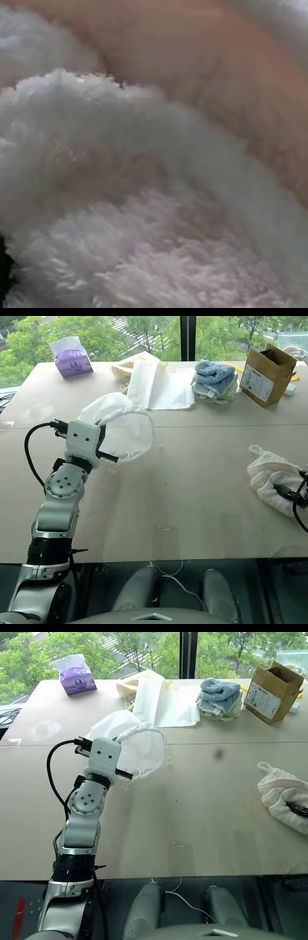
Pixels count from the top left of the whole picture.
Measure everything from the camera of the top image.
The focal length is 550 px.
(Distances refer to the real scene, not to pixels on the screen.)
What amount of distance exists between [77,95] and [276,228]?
0.033 metres

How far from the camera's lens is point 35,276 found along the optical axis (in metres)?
0.077

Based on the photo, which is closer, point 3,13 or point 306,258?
point 306,258

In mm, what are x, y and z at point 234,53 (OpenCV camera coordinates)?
(11, -14, 80)

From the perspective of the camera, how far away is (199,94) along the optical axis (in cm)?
8.2

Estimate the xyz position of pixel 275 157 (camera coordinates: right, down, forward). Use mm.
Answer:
(17, 1, 80)

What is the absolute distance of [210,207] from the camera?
7.4 cm

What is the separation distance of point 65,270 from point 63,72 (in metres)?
0.029

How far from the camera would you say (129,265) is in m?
0.070

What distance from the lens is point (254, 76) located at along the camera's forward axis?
79 millimetres

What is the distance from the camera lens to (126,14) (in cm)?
8.7

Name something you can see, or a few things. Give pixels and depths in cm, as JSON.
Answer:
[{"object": "towel", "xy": [167, 226], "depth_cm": 7.4}]

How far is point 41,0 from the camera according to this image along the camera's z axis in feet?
0.305

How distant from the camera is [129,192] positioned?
78mm

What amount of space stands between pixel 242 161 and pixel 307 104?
0.038 ft
